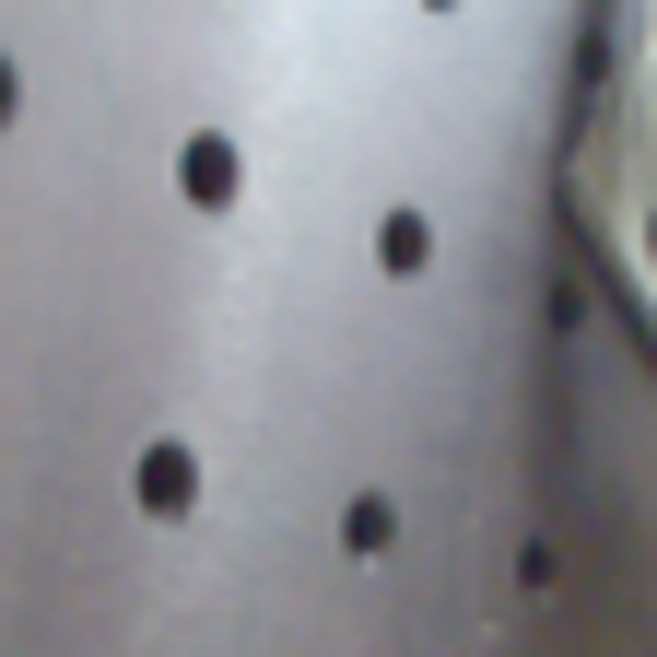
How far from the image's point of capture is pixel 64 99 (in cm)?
11.9

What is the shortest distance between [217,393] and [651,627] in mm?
65

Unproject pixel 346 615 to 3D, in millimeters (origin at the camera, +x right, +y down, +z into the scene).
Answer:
(2, 23, 133)

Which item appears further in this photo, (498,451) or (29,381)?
(498,451)

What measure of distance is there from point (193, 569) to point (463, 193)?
0.149 feet

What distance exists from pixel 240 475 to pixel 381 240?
30 millimetres

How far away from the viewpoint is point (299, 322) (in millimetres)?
131

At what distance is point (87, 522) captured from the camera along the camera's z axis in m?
0.119

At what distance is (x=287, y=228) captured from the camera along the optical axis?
0.429 feet

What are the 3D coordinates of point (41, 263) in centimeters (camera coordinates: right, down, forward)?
(-2.8, -0.5, 11.8)

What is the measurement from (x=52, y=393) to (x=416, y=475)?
0.042m

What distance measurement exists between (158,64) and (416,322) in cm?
3.7

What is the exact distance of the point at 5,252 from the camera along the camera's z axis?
11.6 centimetres

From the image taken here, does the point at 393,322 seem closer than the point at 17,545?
No

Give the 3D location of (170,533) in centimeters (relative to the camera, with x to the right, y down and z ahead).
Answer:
(-1.6, 1.5, 12.3)

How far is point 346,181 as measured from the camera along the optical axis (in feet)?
0.441

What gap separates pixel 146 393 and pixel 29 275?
0.049 feet

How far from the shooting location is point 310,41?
0.132 meters

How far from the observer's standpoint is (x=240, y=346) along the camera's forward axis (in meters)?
0.128

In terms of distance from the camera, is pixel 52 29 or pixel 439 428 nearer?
pixel 52 29

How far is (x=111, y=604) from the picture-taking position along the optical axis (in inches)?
4.73
